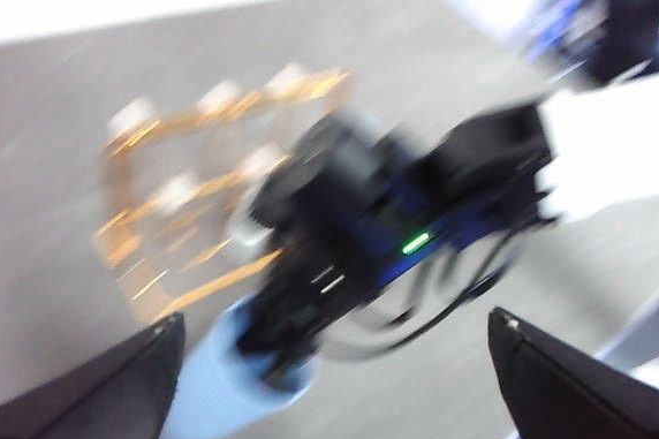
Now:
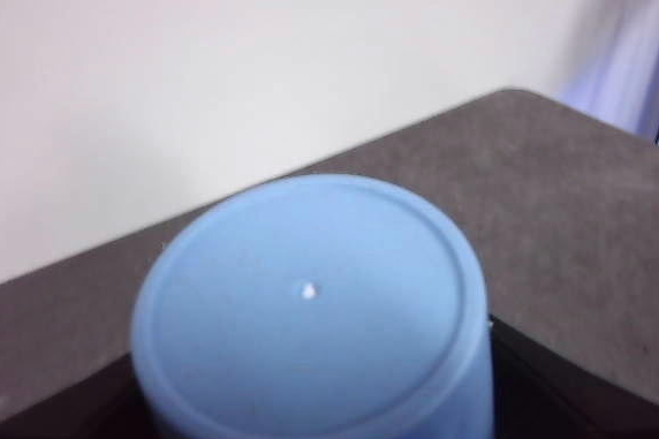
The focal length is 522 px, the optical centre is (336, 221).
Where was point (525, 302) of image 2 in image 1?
hidden
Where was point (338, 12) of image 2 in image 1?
out of view
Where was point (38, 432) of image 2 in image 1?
on the gripper
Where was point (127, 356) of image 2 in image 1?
on the gripper
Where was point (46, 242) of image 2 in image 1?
out of view
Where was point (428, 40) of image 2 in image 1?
out of view
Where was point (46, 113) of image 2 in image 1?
out of view
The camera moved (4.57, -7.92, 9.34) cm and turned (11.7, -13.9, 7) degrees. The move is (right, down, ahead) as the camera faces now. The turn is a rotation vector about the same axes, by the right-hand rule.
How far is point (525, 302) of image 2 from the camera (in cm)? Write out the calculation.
In image 1: hidden, so can't triangulate
Estimated depth ≈ 62.8 cm
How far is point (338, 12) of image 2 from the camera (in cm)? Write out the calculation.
In image 1: out of view, so can't triangulate
Estimated depth ≈ 73.8 cm
